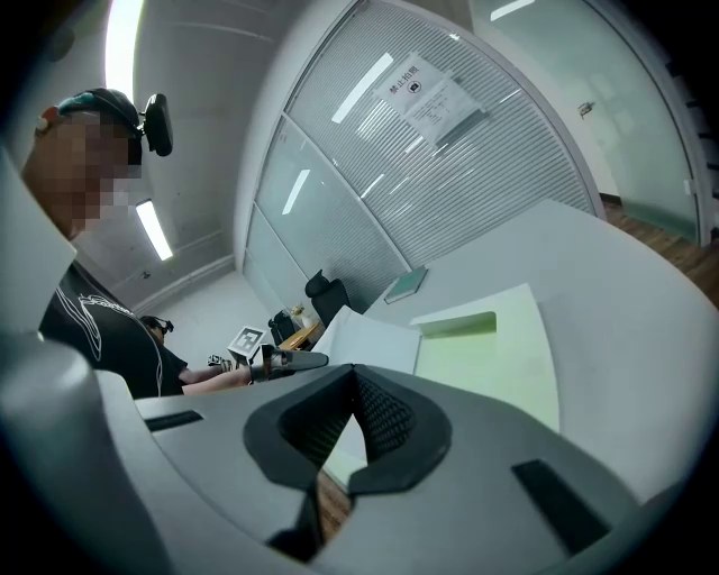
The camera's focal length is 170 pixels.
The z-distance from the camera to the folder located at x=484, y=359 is 22 centimeters.
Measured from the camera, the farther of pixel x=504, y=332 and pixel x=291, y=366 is pixel x=291, y=366.
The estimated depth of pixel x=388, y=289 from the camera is 110 centimeters.
